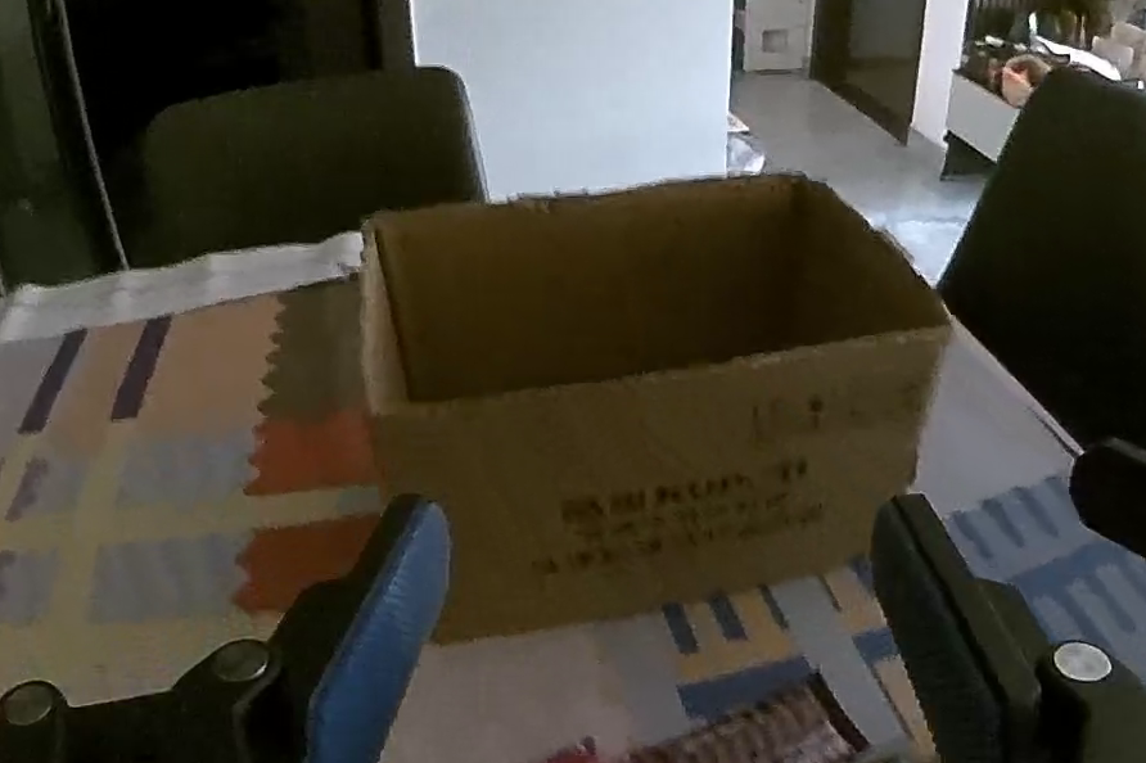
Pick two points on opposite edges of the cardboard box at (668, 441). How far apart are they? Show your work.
Real span ≈ 20.4 cm
Edge pixels: (635, 190), (690, 600)
Apparent span = √((690 − 635)² + (600 − 190)²) = 414 px
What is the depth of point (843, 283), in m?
0.399
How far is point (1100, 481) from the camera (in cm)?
12.7
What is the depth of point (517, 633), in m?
0.347
